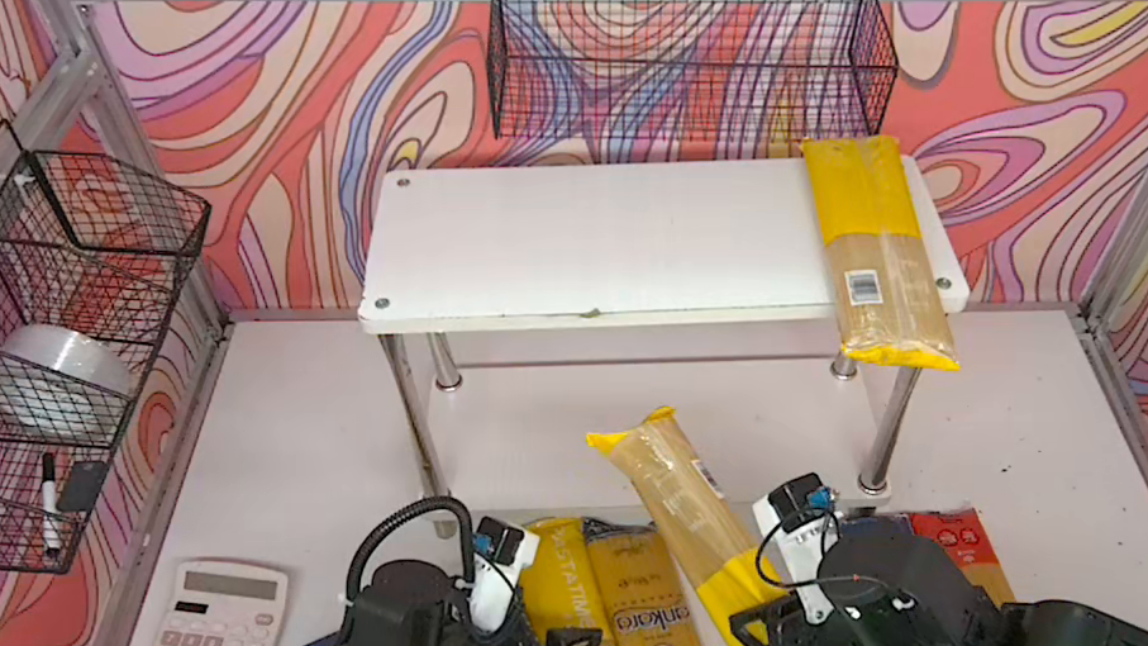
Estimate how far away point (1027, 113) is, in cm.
107.3
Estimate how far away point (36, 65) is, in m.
0.909
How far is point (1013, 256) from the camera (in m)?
1.244
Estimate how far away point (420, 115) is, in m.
1.062
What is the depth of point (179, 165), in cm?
108.9
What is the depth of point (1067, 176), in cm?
114.3
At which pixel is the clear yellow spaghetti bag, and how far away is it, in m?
(887, 295), 0.727 m
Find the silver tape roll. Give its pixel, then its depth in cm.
(48, 347), 75.2 cm
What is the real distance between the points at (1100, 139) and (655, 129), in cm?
52.8
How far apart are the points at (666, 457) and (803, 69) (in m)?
0.538
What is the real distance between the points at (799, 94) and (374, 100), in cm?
48.1
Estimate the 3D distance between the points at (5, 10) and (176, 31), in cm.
15.4
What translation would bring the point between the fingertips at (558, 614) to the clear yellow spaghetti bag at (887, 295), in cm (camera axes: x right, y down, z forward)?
26.6, -27.7, -12.0
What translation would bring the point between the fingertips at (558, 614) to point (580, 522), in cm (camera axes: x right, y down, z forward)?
1.3, -6.4, 15.8
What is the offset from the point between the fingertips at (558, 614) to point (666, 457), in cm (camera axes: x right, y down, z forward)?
9.2, -15.0, -11.0
